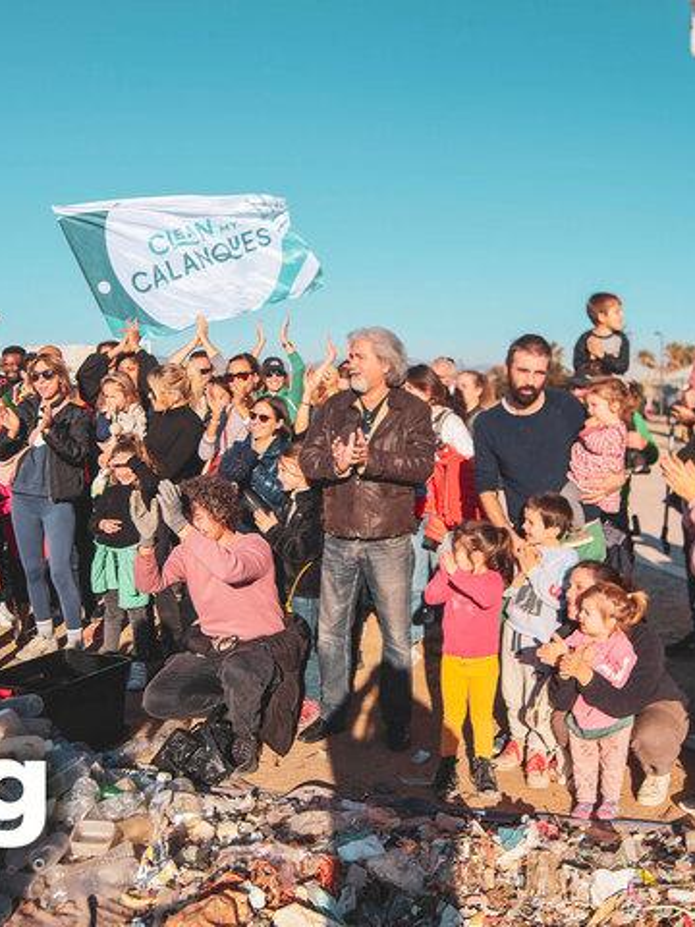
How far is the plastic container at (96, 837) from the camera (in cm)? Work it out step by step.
Edge pixels: (68, 838), (118, 838)
Real size ≈ 21.3 cm
Size in the image = 118 - 68 = 50 px
Focal length ≈ 840 px
Depth = focal length * real size / size in the image = 840 * 21.3 / 50 = 357.8 cm
